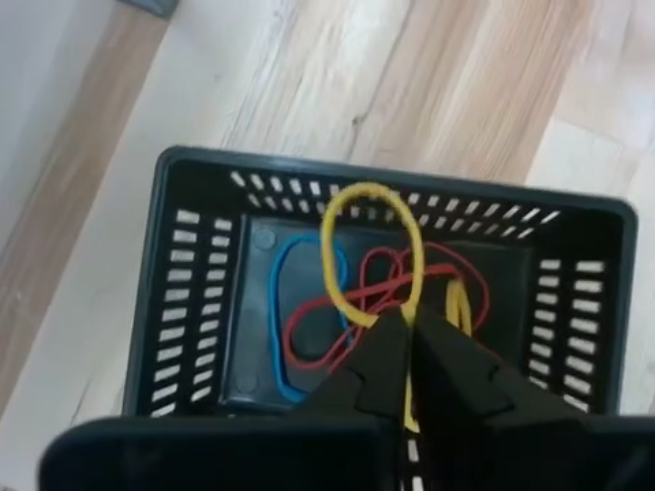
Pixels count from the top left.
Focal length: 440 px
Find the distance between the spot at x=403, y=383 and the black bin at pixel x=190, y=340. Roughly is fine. 0.12m
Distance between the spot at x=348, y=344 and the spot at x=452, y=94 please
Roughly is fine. 0.12m
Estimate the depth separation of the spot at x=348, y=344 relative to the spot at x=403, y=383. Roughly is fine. 0.12m
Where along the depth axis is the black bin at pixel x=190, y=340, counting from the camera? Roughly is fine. 0.17m
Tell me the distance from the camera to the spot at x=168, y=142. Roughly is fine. 0.21m
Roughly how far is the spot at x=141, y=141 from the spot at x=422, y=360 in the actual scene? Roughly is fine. 0.17m
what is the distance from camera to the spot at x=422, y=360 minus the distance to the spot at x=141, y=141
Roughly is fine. -0.12m
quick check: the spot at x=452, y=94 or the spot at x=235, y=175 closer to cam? the spot at x=235, y=175
